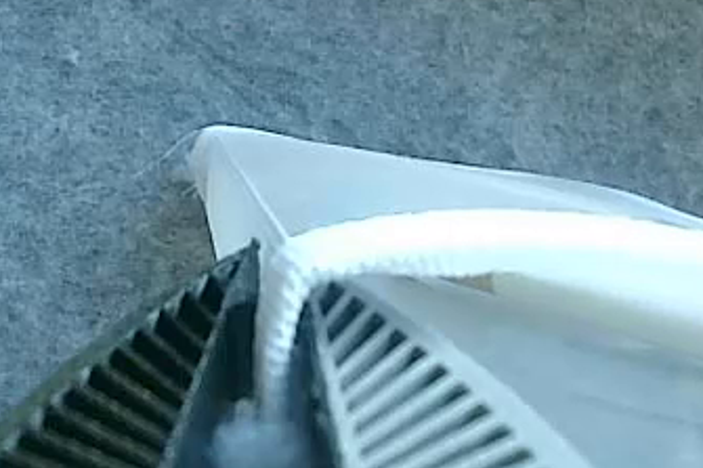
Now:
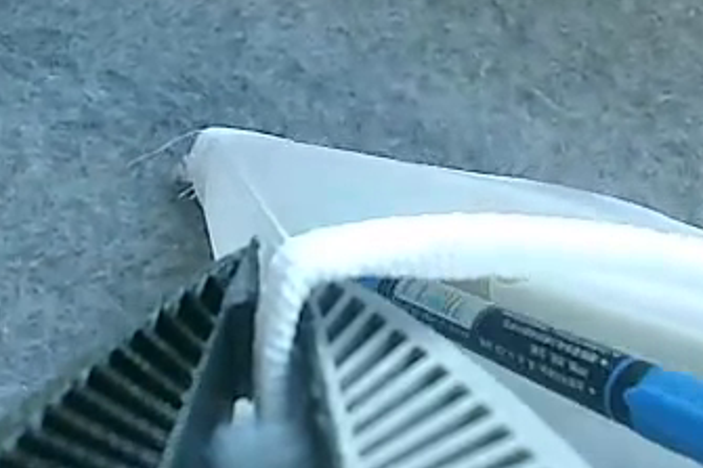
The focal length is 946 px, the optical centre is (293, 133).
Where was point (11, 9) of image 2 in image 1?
[257, 42]
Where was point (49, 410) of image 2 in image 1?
on the gripper
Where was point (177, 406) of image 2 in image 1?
on the gripper
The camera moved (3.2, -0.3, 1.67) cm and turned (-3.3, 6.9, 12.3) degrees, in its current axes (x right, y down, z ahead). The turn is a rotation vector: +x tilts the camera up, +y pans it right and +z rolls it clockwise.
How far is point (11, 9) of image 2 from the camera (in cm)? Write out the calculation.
Same point in image 1: (257, 42)
Lens distortion: small
Corrected for the turn = (257, 42) rotated by (3.3, -6.9, -12.3) degrees = (117, 8)
Shift in x = 117 - 11 = 106 px
Pixels from centre = 117 - 293 = -176 px
Depth = (focal length * move right - pixels from centre * move ahead) / shift = (946 * 3.2 - (-176) * 1.67) / 106 = (3027.2 - (-293.92)) / 106 = 3321.12 / 106 = 31.3 cm
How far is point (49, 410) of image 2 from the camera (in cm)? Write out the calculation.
Same point in image 1: it moves with the camera, so can't triangulate
Depth by eye ≈ 10.4 cm
